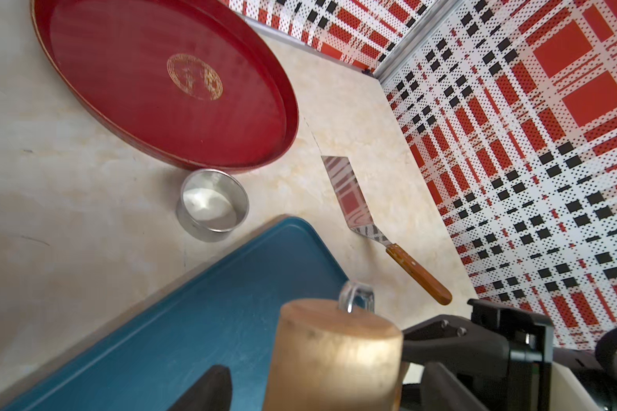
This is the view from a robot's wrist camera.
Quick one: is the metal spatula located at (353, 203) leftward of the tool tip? No
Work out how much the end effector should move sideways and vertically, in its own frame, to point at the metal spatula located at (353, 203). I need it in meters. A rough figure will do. 0.06 meters to the right and 0.09 meters down
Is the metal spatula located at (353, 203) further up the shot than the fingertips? Yes
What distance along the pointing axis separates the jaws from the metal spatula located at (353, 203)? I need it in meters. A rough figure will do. 0.39 meters
